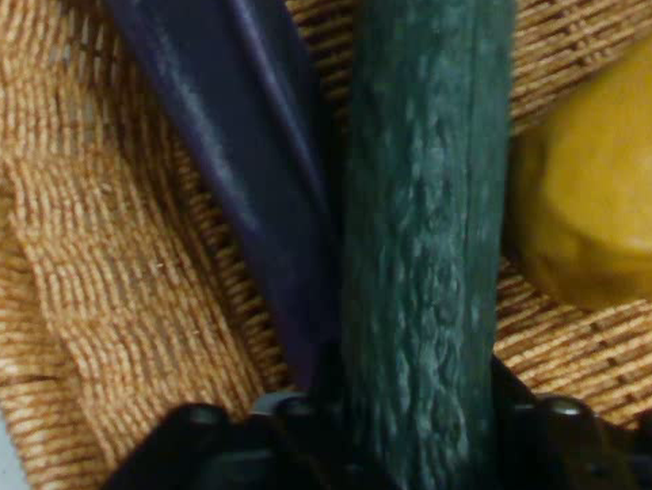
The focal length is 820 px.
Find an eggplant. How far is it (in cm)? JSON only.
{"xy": [224, 111], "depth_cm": 19.6}
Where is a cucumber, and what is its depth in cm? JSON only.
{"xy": [427, 208], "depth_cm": 14.6}
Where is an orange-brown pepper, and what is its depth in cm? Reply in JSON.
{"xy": [618, 181], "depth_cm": 17.6}
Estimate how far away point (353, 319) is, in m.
0.152
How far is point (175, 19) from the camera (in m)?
0.194
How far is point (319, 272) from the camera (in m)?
0.197
